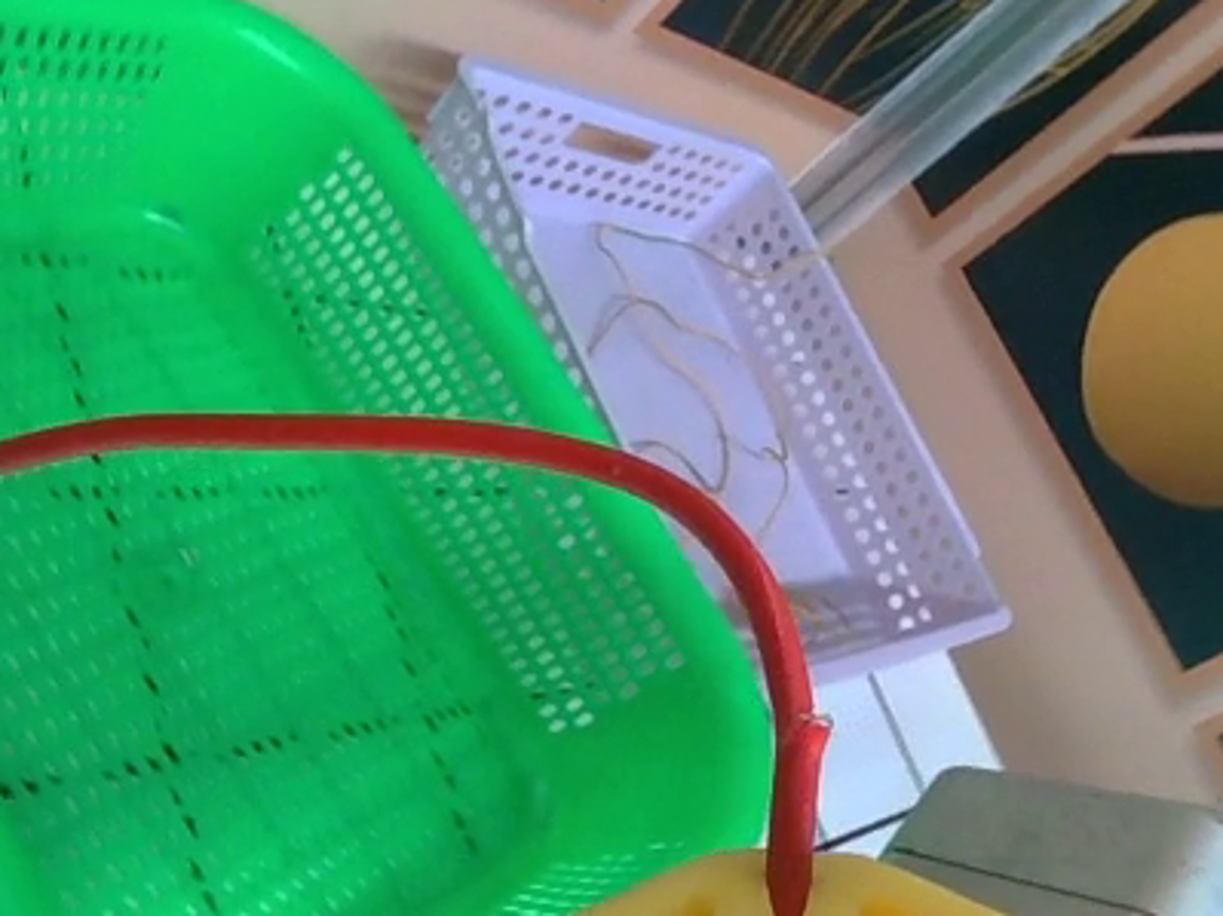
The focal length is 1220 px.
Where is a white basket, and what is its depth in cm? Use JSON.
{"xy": [737, 363], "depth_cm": 76.5}
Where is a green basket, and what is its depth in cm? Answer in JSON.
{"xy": [246, 739], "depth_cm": 40.7}
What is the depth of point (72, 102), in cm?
43.1
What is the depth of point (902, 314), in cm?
87.0
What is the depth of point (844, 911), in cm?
8.0
